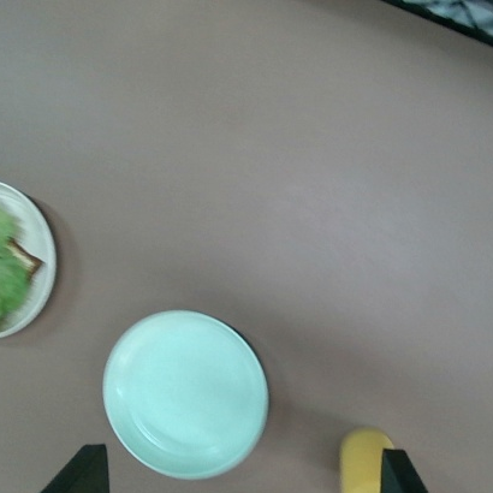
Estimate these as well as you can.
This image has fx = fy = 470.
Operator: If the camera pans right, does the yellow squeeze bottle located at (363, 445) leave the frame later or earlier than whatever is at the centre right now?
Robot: later
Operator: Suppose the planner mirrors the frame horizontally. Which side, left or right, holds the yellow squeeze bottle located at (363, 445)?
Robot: left
